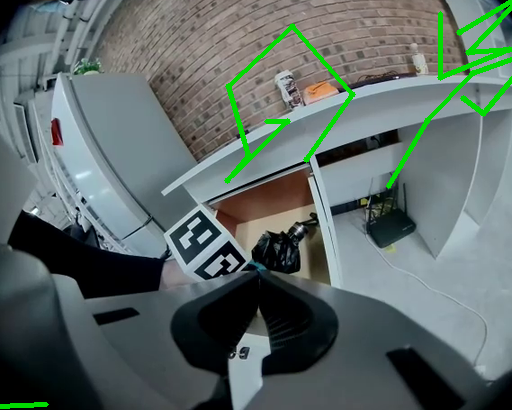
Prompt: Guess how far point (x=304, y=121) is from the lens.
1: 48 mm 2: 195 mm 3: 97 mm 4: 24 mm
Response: 2

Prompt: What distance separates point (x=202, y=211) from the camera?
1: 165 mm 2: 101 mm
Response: 1

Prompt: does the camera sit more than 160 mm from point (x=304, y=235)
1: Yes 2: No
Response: 1

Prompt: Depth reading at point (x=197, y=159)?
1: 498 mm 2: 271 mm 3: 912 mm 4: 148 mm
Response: 3

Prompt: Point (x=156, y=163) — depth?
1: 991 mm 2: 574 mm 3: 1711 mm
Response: 2

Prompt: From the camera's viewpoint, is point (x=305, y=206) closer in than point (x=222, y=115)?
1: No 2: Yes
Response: 2

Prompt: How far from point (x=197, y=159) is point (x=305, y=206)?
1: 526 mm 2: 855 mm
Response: 2

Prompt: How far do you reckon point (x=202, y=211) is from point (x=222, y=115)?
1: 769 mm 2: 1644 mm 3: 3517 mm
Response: 1

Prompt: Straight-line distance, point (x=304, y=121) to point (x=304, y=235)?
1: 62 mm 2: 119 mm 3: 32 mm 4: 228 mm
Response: 4

